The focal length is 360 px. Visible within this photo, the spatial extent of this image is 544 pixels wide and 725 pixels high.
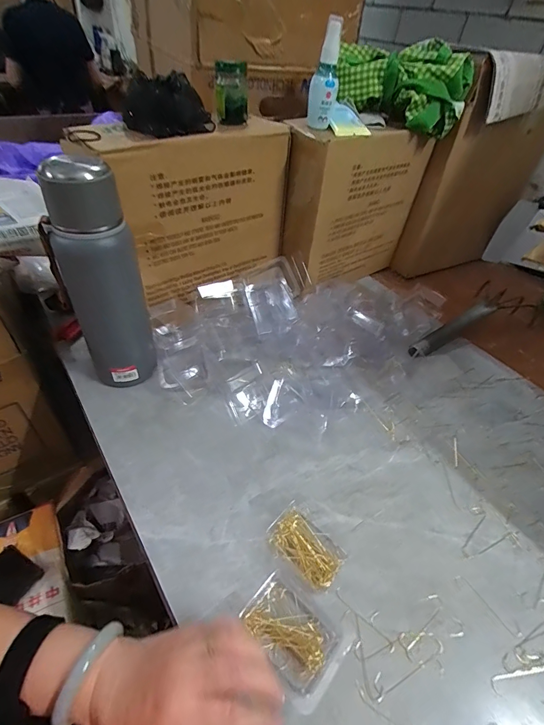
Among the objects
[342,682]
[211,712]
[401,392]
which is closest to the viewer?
[211,712]

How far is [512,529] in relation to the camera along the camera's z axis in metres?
0.408

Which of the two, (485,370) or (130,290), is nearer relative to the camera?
(130,290)

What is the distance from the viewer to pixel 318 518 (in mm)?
397

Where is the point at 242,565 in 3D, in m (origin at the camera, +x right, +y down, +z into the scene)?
(-0.029, 0.200, 0.356)

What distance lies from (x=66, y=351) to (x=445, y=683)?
22.98 inches

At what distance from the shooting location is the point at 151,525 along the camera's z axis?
0.375 meters

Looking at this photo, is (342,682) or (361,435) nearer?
(342,682)

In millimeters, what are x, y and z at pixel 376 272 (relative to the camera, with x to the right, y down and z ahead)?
(234, -204, 813)

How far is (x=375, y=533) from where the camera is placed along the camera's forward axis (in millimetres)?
390

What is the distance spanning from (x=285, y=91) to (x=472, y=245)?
54.5 centimetres

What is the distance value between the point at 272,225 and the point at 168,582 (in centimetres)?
52.2

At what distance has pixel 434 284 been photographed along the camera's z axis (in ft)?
2.604

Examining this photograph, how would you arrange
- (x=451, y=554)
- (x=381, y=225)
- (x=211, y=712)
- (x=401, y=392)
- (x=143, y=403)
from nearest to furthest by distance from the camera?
1. (x=211, y=712)
2. (x=451, y=554)
3. (x=143, y=403)
4. (x=401, y=392)
5. (x=381, y=225)

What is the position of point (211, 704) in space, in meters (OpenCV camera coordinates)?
(-0.040, 0.223, 0.236)

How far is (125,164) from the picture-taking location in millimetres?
404

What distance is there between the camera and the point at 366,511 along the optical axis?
1.335 feet

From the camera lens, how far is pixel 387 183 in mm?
633

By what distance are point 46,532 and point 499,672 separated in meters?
0.663

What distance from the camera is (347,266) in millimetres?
712

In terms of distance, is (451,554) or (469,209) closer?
(451,554)

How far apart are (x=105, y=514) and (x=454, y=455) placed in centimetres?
61.2

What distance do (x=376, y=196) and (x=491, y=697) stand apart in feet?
2.174
